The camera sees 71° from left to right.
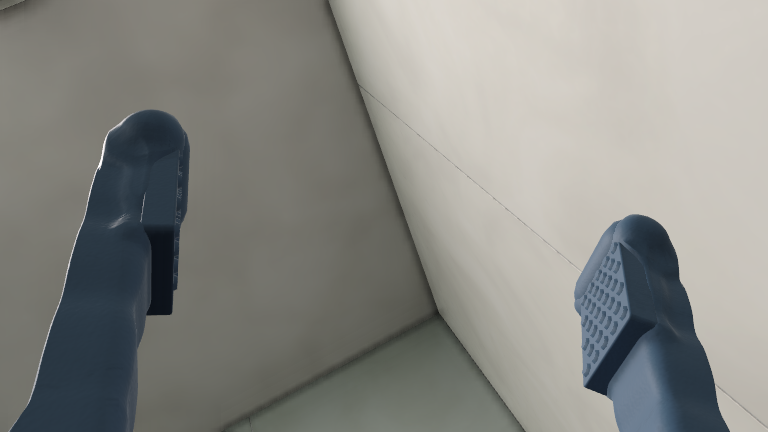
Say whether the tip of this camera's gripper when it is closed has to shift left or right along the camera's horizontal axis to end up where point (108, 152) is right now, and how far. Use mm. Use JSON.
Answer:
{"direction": "left", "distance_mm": 59}

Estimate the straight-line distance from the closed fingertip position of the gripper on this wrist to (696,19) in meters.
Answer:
0.419

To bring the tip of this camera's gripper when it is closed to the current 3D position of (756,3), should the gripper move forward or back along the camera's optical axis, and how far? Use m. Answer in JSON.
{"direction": "forward", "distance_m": 0.246}

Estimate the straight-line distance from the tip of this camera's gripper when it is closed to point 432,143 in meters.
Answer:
1.145

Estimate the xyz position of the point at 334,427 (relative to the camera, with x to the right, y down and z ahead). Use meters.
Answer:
(-0.189, 0.807, 2.058)

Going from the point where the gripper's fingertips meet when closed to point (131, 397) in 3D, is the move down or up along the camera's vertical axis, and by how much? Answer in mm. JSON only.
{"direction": "down", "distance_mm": 26}

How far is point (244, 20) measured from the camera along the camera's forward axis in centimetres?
149.4

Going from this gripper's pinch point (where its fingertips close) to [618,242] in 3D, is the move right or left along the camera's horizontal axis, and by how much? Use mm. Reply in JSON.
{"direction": "right", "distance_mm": 52}

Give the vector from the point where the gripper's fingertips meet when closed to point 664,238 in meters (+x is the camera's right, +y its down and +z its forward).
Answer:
(0.062, 0.006, -0.010)

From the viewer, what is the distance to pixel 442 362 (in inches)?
84.32

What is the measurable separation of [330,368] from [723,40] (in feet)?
6.755

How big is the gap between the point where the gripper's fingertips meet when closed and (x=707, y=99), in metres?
0.436

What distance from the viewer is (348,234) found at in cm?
197.0

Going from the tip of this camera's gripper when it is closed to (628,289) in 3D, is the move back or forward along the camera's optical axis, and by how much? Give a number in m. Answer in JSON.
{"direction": "back", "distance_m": 0.025}

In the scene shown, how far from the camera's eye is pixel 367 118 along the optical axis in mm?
1776

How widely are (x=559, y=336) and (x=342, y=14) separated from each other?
1.001m

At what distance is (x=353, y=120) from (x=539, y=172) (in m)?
1.028

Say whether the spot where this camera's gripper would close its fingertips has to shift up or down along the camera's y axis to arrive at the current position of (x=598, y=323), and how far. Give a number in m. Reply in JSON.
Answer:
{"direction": "down", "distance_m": 0.025}

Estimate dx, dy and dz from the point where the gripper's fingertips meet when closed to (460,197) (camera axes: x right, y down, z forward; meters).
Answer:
(0.175, -0.042, 1.122)

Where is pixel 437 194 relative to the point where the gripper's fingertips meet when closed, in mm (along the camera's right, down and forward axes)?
(139, -56, 1301)
